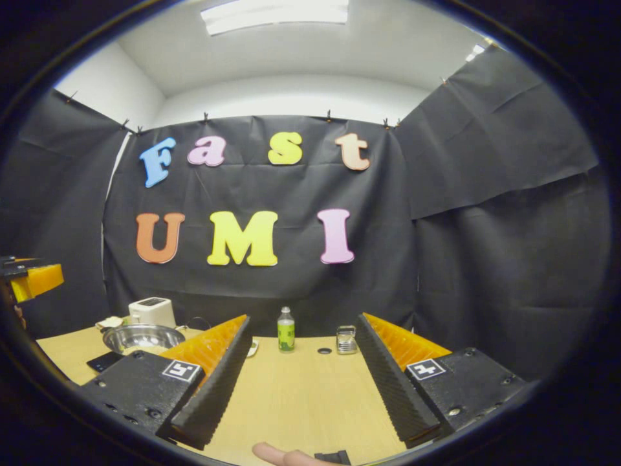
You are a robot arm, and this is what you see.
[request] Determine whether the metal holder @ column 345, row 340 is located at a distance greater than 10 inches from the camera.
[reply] yes
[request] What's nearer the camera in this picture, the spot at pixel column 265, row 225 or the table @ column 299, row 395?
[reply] the table @ column 299, row 395
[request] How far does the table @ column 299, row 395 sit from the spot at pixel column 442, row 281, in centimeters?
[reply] 79.4 centimeters
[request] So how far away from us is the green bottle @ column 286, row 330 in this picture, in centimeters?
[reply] 64.3 centimeters
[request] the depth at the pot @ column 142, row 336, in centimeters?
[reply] 38.8 centimeters
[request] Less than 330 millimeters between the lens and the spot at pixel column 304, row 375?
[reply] no
